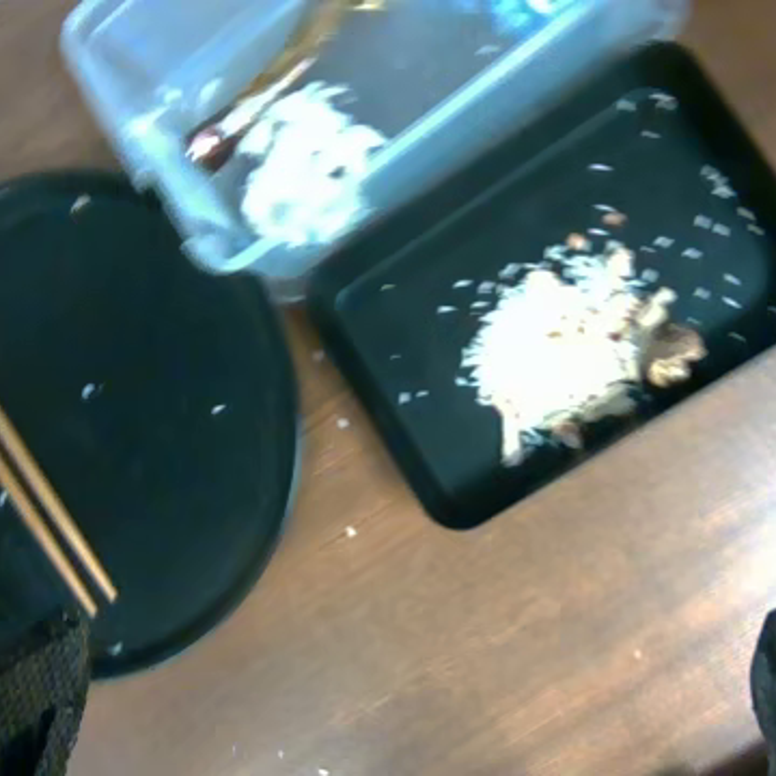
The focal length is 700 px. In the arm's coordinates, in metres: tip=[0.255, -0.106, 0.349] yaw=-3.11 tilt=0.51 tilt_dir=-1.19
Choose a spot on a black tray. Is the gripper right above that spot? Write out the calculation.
Black tray: at (645, 121)
Going straight down, the gripper lands at: (525, 470)
Gap right in the picture: about 0.075 m
Gap up in the picture: about 0.217 m
Picture right, in the arm's axes = (cos(yaw), sin(yaw)) = (cos(-3.11), sin(-3.11)) = (-1.000, -0.032)
Picture up, in the arm's axes = (-sin(yaw), cos(yaw)) = (0.032, -1.000)
Move = gap right * picture right + gap up * picture up = 0.075 * (-1.000, -0.032) + 0.217 * (0.032, -1.000) = (-0.068, -0.219) m
Target = tip + move = (0.255, -0.106) + (-0.068, -0.219) = (0.187, -0.325) m
Distance to move = sqrt((-0.068)^2 + (-0.219)^2) = 0.229 m
Lined up (within 0.02 m)? 0.229 >= 0.02, so no
